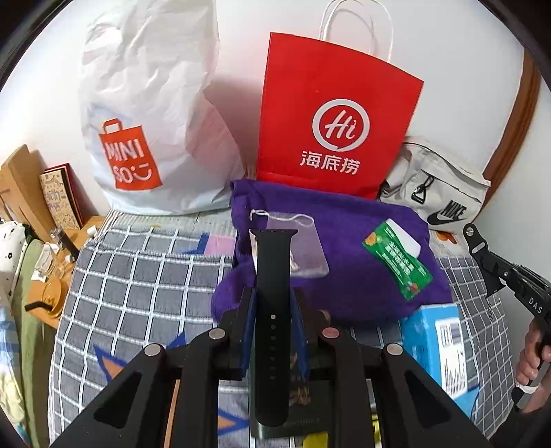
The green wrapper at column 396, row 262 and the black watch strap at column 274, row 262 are 25 centimeters apart.
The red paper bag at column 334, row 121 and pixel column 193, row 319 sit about 32 centimeters from each other.
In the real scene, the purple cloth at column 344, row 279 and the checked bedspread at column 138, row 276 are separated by 29 centimeters, point to point.
